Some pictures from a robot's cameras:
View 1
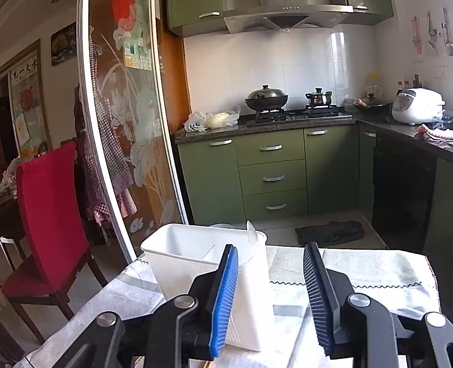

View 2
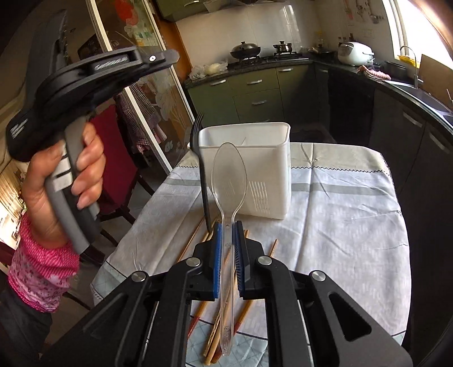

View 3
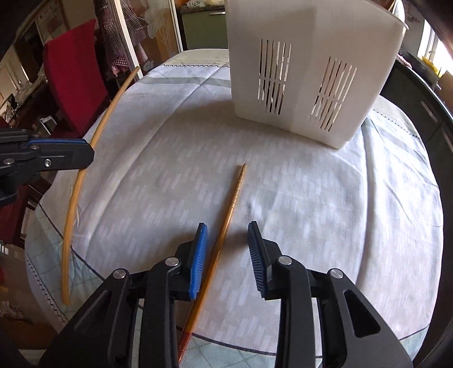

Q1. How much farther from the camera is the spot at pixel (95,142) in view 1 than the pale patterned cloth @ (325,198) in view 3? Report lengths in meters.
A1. 0.75 m

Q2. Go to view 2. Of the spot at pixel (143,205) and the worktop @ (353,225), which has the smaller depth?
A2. the worktop @ (353,225)

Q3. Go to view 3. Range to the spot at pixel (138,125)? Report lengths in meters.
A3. approx. 0.20 m

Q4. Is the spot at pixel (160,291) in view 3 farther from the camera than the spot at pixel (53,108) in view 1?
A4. no

